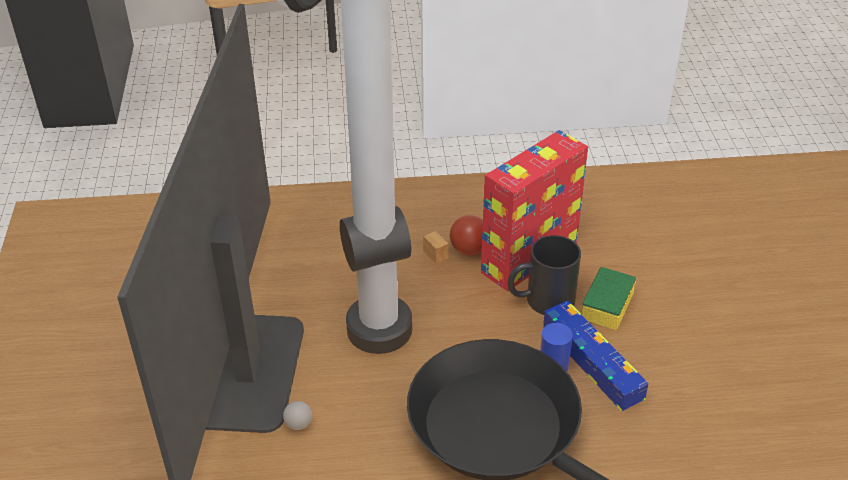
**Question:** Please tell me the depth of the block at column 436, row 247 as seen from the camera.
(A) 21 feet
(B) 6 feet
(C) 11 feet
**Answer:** B

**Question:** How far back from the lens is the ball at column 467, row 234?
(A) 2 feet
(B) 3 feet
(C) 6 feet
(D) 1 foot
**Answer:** C

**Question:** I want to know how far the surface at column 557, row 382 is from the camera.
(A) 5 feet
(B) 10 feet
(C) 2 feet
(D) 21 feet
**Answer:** A

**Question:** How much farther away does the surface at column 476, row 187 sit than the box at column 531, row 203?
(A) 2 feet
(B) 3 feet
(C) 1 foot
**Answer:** C

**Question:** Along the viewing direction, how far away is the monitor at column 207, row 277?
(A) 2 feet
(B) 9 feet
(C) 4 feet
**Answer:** C

